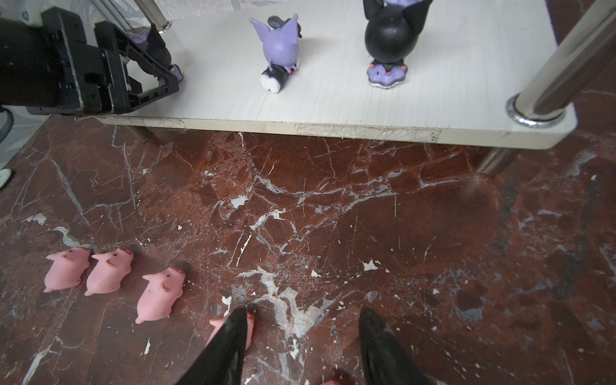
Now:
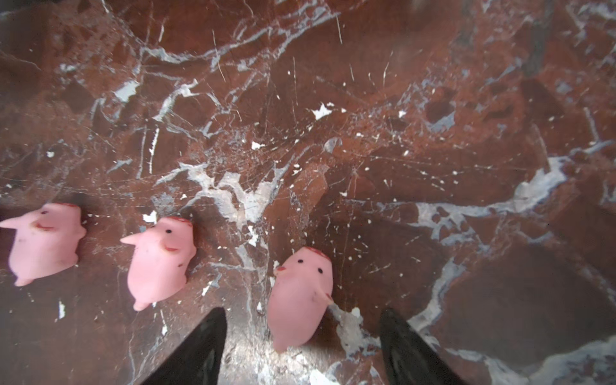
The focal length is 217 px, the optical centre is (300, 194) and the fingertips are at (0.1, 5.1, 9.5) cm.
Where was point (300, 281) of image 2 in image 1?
out of view
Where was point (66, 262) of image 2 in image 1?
[165, 314]
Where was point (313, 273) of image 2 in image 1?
out of view
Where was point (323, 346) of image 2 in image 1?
out of view
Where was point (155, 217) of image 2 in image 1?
[230, 301]
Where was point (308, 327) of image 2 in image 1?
out of view
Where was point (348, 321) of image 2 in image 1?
out of view
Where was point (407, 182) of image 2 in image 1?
[431, 356]
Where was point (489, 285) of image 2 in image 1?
out of view
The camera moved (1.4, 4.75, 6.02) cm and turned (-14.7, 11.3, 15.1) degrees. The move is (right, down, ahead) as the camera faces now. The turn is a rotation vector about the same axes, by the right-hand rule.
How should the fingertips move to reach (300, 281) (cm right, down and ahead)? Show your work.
Match in image 1: out of view, so can't triangulate
Depth by eye: about 11.0 cm
Right of the camera: about 0.0 cm
Down from the camera: about 4.1 cm
From the fingertips = (right, down, depth) - fingertips = (0.0, 4.1, 11.0) - (0.1, 5.1, 9.5) = (-0.1, -1.0, 1.5) cm
Between the fingers? no
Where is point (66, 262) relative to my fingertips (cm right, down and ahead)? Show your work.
Match in image 1: (165, 314)
Lens distortion: small
With the camera's turn undone = (165, 314) rotated by (14.7, -11.3, -15.1) degrees = (151, 295)
Shift in x = 151 - 66 = 85 px
Pixels from centre = 151 - 300 = -149 px
Depth = (focal length * move right - pixels from centre * move ahead) / shift = (217 * 1.4 - (-149) * 6.02) / 85 = (303.8 - (-896.98)) / 85 = 1200.78 / 85 = 14.1 cm
Right of the camera: about -15.3 cm
Down from the camera: about 4.2 cm
From the fingertips = (right, down, depth) - fingertips = (-15.3, 4.2, 14.1) - (0.1, 5.1, 9.5) = (-15.4, -0.9, 4.6) cm
Between the fingers? no
